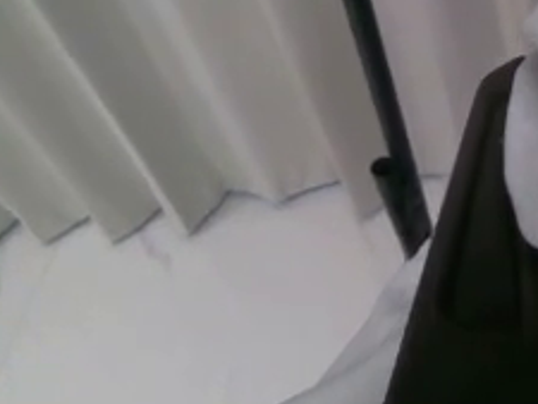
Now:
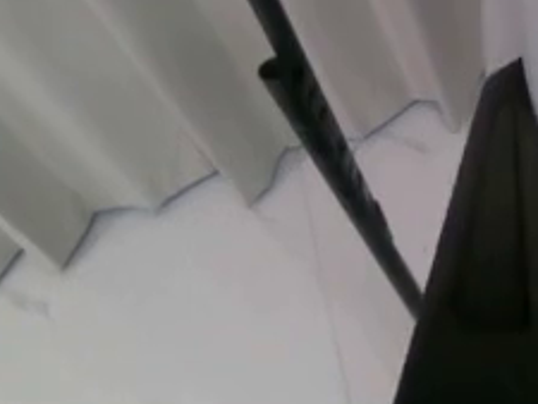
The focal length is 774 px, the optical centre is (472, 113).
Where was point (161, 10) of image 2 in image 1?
[324, 40]
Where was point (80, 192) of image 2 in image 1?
[220, 172]
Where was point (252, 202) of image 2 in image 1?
[362, 217]
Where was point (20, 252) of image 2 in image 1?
[159, 210]
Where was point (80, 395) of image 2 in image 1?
[174, 349]
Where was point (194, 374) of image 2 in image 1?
[270, 361]
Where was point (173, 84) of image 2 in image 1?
[318, 104]
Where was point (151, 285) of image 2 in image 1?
[256, 270]
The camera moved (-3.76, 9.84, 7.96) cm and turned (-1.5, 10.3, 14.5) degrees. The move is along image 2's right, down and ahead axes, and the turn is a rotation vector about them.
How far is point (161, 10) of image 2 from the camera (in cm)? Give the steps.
Match in image 1: (324, 40)
Lens distortion: small
With the camera's turn undone = (324, 40) rotated by (1.5, -10.3, -14.5) degrees = (157, 75)
Disparity in y = 75 - 10 = 65 px
Pixels from centre = 75 - 113 = -38 px
Depth = (focal length * move down - pixels from centre * move ahead) / disparity = (774 * 9.84 - (-38) * 7.96) / 65 = (7616.16 - (-302.48)) / 65 = 7918.64 / 65 = 121.8 cm
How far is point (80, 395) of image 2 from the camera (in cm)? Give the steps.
Match in image 1: (174, 349)
Lens distortion: small
With the camera's turn undone = (174, 349) rotated by (1.5, -10.3, -14.5) degrees = (80, 436)
Disparity in y = 436 - 395 = 41 px
Pixels from centre = 436 - 113 = 323 px
Depth = (focal length * move down - pixels from centre * move ahead) / disparity = (774 * 9.84 - 323 * 7.96) / 41 = (7616.16 - 2571.08) / 41 = 5045.08 / 41 = 123.1 cm
